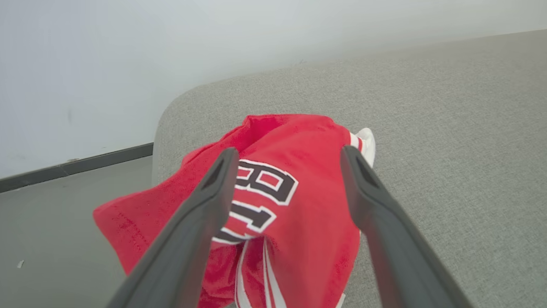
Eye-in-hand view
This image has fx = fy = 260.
Check which of the point at (x=484, y=261) and the point at (x=20, y=64) is farther from the camera. Use a full sentence.
When the point at (x=484, y=261) and the point at (x=20, y=64) are compared by camera distance, the farther is the point at (x=20, y=64).

Say the depth of the point at (x=518, y=206). (Unit: centimeters) Roughly is fine. Use a full sentence.
The point at (x=518, y=206) has a depth from the camera of 24 cm.

Work out how far the point at (x=22, y=299) is from the camera's viewpoint. (Unit: centimeters) Roughly is fine. Use a full sentence.
Measured from the camera, the point at (x=22, y=299) is 49 cm away.

Is the point at (x=159, y=40) farther from the camera than the point at (x=420, y=153)? Answer yes or no.
Yes

Q: distance between the point at (x=420, y=153) and the point at (x=518, y=206), in centimeters? Roughly is fine. Use a full sentence.
The straight-line distance between the point at (x=420, y=153) and the point at (x=518, y=206) is 10 cm.

